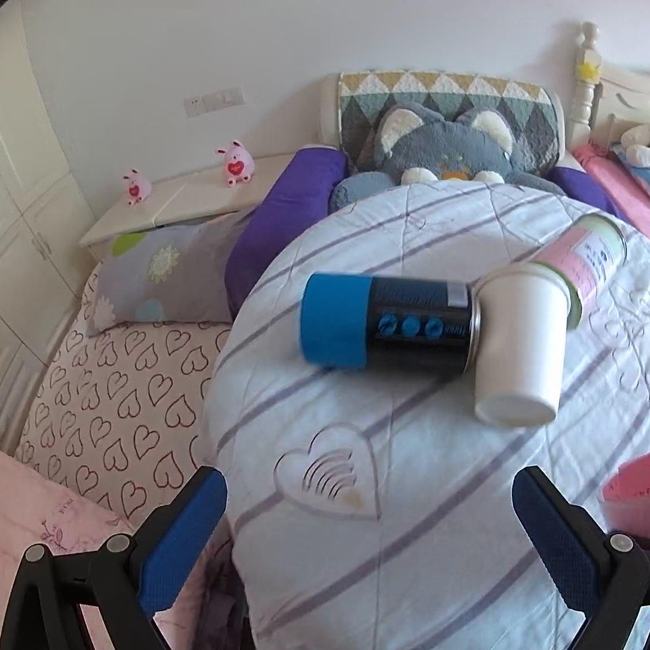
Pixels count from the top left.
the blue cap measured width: 42 millimetres.
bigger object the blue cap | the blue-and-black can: The blue-and-black can.
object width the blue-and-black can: 56 millimetres.
